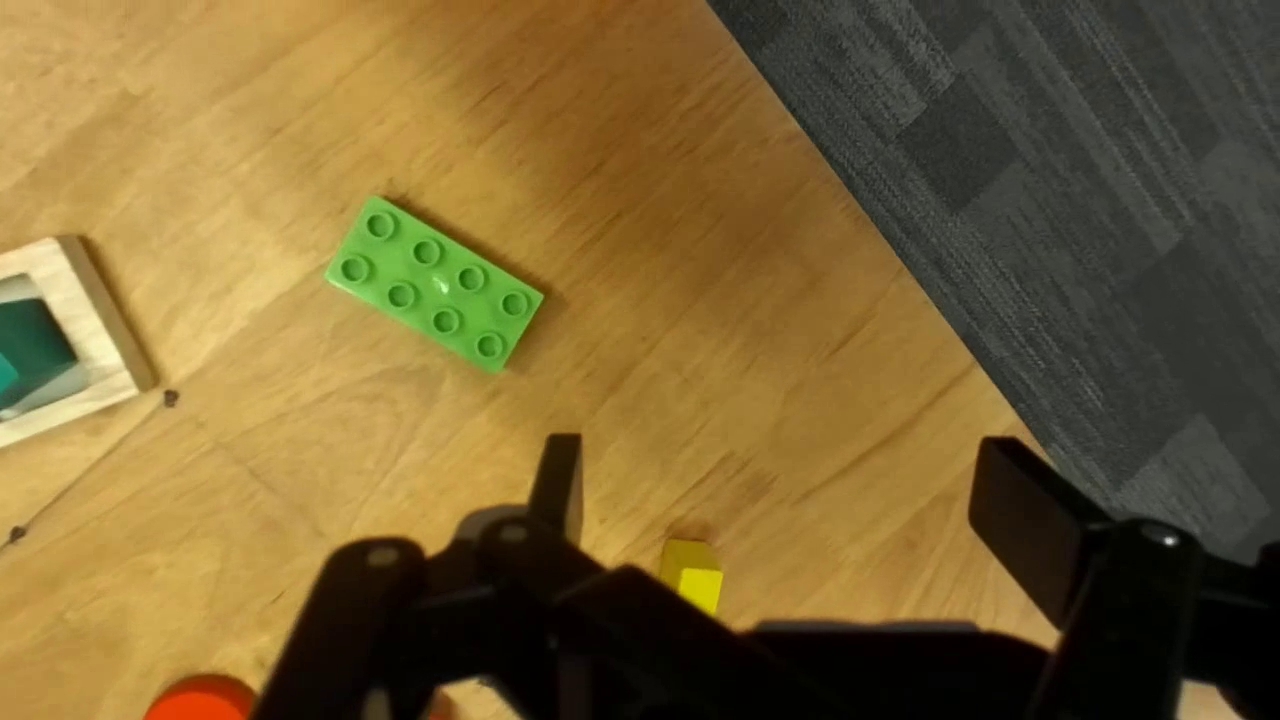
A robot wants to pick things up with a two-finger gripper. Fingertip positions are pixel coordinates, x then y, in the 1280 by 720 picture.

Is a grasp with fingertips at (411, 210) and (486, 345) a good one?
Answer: No

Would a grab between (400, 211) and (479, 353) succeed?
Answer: No

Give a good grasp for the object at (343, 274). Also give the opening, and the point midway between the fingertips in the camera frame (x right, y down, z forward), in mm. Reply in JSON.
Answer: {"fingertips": [[400, 350], [482, 216]], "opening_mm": 54, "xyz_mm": [-68, -28, 248]}

